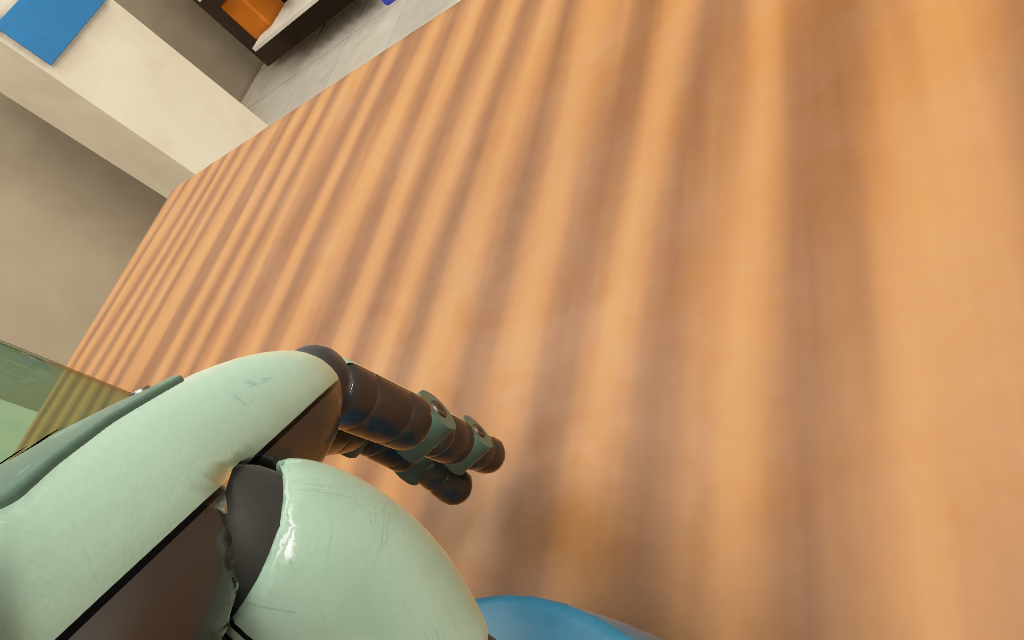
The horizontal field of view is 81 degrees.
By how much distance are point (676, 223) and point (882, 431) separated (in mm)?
98

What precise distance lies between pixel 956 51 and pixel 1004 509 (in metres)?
0.136

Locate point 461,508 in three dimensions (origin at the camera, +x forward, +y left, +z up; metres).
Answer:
(0.207, 0.017, -0.065)

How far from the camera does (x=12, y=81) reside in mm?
2495

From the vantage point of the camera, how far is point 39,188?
3.826 metres

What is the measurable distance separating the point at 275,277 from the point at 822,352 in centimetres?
35.5

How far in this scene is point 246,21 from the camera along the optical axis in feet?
13.622

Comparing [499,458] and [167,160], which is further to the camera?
[167,160]

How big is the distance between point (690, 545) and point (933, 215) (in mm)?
108

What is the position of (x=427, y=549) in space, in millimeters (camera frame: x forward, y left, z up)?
(79, 11, -30)

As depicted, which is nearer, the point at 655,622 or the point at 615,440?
the point at 655,622

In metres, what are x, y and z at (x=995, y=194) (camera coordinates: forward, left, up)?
(0.151, -0.122, 0.032)

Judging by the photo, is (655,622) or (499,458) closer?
(655,622)

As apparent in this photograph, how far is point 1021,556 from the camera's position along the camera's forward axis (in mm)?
115

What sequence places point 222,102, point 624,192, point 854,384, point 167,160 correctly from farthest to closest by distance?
1. point 222,102
2. point 167,160
3. point 624,192
4. point 854,384

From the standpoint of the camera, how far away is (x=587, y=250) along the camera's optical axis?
0.765 ft

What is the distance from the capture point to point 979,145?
0.524 ft

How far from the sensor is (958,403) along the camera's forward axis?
0.439 feet

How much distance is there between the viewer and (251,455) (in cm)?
7.7

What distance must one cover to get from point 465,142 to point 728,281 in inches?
7.90

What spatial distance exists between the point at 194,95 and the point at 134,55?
0.906 feet

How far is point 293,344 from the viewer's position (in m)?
0.345

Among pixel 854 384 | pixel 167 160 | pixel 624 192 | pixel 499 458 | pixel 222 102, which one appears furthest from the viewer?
pixel 222 102
